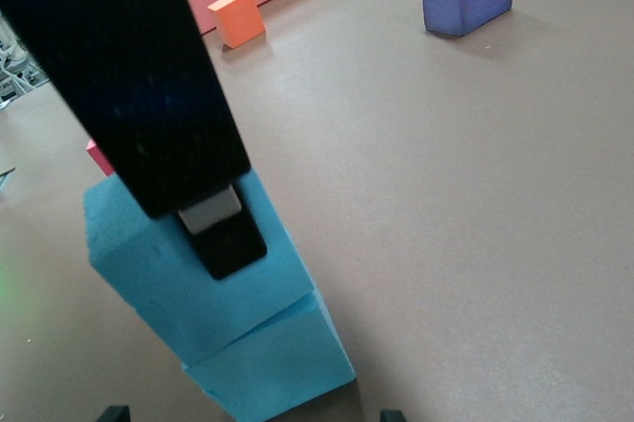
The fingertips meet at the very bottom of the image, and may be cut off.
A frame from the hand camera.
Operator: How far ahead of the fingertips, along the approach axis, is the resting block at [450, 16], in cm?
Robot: 27.5 cm
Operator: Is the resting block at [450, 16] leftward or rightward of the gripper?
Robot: right
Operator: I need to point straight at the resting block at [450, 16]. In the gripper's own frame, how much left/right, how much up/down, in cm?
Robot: 17.3 cm to the right; 27.0 cm up
